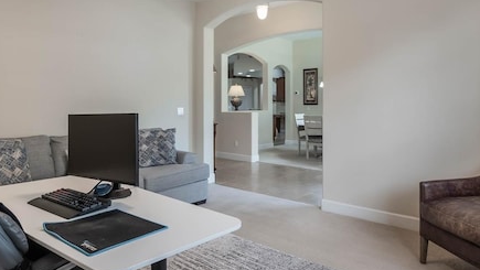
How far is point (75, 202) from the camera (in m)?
1.771
